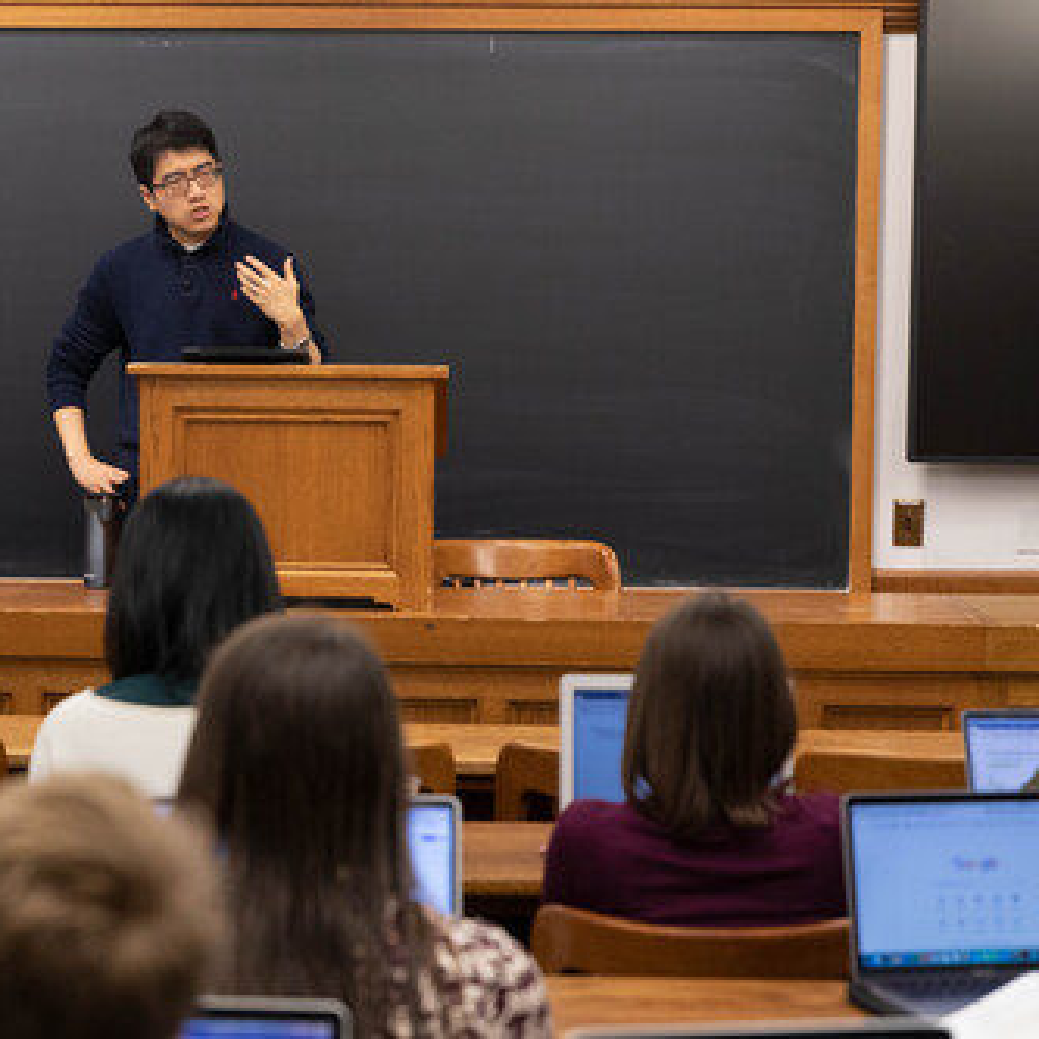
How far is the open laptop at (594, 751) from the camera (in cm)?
318.9
